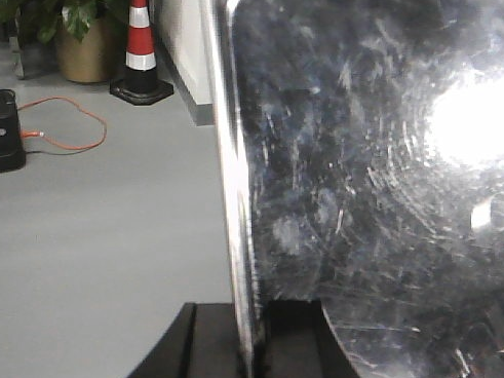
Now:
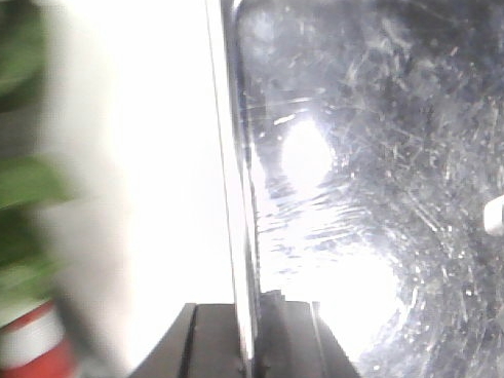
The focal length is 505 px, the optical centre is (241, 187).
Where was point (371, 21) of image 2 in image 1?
[364, 21]
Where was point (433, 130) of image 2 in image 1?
[427, 130]
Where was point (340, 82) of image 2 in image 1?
[334, 82]
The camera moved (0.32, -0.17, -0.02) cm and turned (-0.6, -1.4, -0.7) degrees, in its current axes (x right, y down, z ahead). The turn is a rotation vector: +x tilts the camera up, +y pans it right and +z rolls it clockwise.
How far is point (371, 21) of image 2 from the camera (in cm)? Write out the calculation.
Same point in image 1: (364, 21)
Lens distortion: small
Corrected for the turn = (364, 21) rotated by (0.6, 1.4, 0.7) degrees = (380, 16)
Shift in x = 380 - 371 = 9 px, too small to triangulate
Depth by eye ~ 21.1 cm
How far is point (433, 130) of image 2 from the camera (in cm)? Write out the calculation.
Same point in image 1: (427, 130)
Lens distortion: small
Corrected for the turn = (427, 130) rotated by (0.6, 1.4, 0.7) degrees = (442, 126)
Shift in x = 442 - 433 = 9 px, too small to triangulate
Depth by eye ~ 21.4 cm
